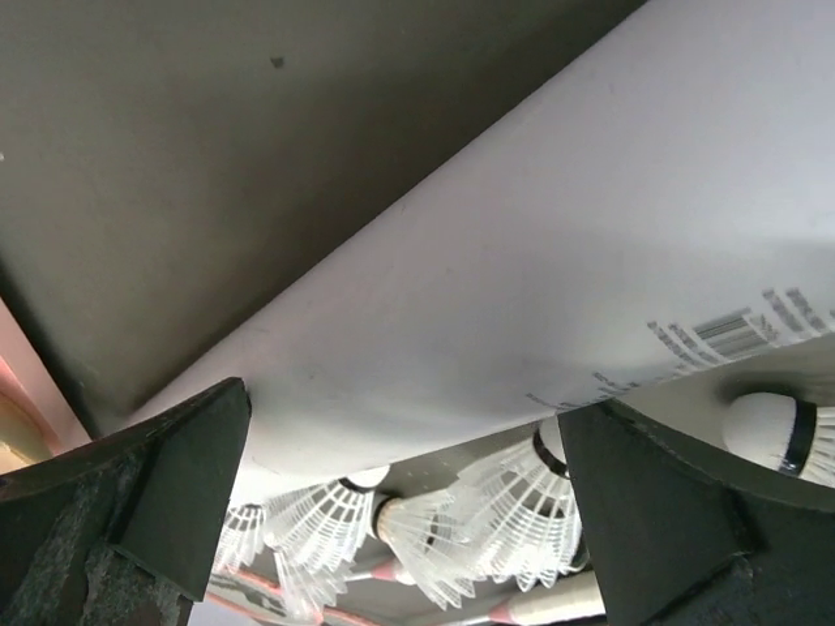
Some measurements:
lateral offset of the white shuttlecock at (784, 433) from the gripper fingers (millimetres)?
122 millimetres right

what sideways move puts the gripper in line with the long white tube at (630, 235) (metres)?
0.036 metres right

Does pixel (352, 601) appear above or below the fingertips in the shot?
below

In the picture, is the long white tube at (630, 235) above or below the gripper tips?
above

